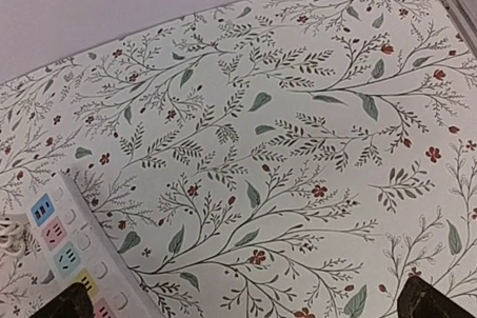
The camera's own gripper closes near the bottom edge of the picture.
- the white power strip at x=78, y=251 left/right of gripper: Left
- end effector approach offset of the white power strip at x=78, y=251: 21.5cm
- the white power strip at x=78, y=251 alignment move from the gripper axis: Left: 19.1cm / down: 20.9cm
